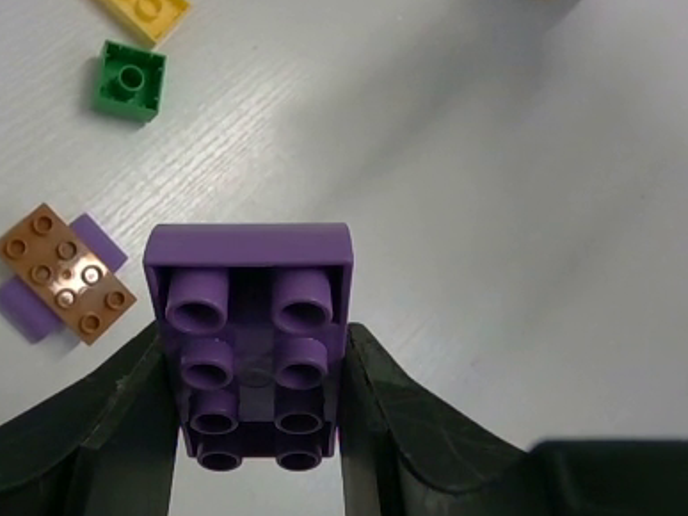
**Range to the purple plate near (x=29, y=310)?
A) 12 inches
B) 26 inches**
A)

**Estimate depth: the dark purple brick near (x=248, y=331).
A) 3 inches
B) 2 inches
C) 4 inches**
C)

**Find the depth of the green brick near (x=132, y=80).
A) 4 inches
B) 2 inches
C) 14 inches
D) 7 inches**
C)

